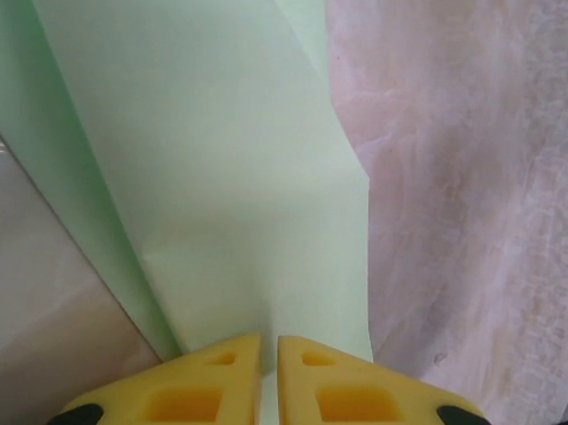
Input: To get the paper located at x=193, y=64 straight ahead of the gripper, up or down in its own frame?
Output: up
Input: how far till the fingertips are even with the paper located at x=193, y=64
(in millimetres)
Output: 9
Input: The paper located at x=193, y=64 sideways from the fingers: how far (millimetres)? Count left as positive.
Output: +13
